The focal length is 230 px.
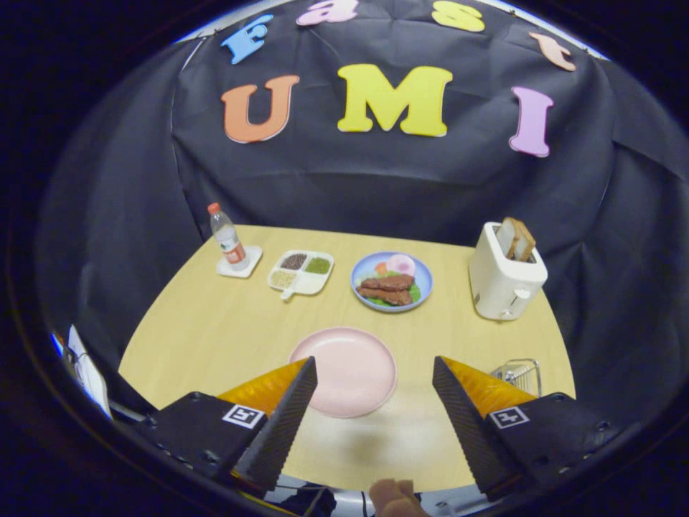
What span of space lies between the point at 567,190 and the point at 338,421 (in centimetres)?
108.2

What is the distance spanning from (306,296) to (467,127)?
0.751 meters

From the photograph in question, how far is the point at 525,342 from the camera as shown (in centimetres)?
38.1

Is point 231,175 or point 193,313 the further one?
point 231,175

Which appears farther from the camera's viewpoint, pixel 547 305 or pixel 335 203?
pixel 335 203

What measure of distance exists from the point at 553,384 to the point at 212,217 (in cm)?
93.3

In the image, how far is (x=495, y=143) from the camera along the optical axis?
0.544 m

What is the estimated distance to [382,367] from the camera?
388 millimetres

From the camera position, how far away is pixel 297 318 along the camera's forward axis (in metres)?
0.503

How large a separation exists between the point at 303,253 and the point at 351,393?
1.486ft

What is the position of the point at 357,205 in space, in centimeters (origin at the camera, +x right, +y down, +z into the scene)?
(4.3, -21.7, 80.2)

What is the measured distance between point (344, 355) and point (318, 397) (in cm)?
11.4

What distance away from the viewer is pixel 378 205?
78.7 cm

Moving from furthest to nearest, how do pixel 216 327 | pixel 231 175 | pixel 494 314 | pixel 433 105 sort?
pixel 231 175 > pixel 433 105 > pixel 216 327 > pixel 494 314

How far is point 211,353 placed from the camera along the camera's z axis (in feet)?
1.352

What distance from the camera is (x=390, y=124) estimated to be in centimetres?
60.2

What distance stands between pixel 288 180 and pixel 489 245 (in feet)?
2.291

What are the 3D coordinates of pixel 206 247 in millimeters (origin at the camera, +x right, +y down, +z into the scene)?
(-523, -50, 753)

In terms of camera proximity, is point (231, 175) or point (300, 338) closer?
point (300, 338)

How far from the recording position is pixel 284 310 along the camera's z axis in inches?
20.53

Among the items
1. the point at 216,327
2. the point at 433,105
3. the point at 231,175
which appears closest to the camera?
the point at 216,327

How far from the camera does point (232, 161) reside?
0.767 m

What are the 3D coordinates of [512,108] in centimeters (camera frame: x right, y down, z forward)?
(51.1, -58.4, 43.8)
